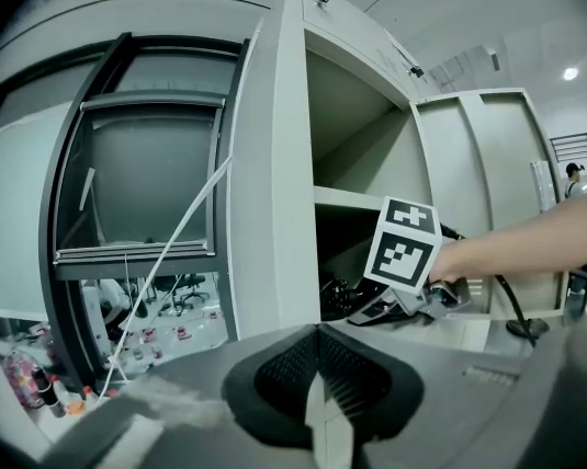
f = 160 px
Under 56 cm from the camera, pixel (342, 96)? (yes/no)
Yes.
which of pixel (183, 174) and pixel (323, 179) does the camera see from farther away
Pixel (183, 174) is the more distant one.
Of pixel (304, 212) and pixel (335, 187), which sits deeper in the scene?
That would be pixel (335, 187).
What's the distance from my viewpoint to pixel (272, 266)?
I'd estimate 10.0 cm.
